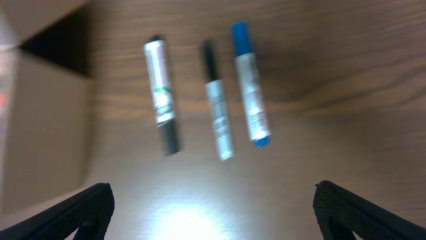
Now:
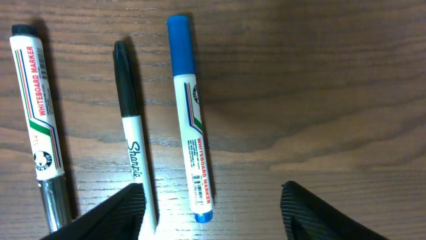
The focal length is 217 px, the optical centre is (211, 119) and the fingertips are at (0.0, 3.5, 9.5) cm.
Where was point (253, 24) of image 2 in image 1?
[286, 23]
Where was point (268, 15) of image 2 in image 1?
[295, 17]
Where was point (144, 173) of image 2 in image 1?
[225, 114]
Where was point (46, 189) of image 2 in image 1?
[166, 126]
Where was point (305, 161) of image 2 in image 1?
[328, 106]
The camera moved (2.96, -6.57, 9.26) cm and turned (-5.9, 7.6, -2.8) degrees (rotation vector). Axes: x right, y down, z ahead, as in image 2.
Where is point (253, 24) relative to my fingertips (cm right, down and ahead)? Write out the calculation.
In image 1: (286, 23)
Lens distortion: small
Corrected for the turn = (286, 23) rotated by (5.9, -7.6, 2.8) degrees = (263, 2)
Shift in y = 2 - 24 = -22 px
Pixels from centre = 2 - 119 = -117 px
Depth = (focal length * move down - pixels from centre * move ahead) / shift = (217 * (-6.57) - (-117) * 9.26) / (-22) = (-1425.69 - (-1083.42)) / (-22) = -342.27 / (-22) = 15.6 cm
Right of the camera = (x - centre x) * depth / focal length = (253 - 211) * 15.6 / 217 = 3.0 cm
Down from the camera = (y - centre y) * depth / focal length = (24 - 119) * 15.6 / 217 = -6.8 cm
Offset = (right, down, depth) - fingertips = (3.0, -6.8, 15.6) - (0.0, 3.5, 9.5) = (3.0, -10.3, 6.1) cm
Between the fingers? no
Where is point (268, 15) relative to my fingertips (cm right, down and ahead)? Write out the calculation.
In image 1: (295, 17)
Lens distortion: small, but there's too little parallax to triangulate reliably
Depth ~ 15.4 cm
Right of the camera = (x - centre x) * depth / focal length = (268 - 211) * 15.4 / 217 = 4.0 cm
Down from the camera = (y - centre y) * depth / focal length = (15 - 119) * 15.4 / 217 = -7.4 cm
Offset = (right, down, depth) - fingertips = (4.0, -7.4, 15.4) - (0.0, 3.5, 9.5) = (4.0, -10.9, 5.9) cm
Between the fingers? no
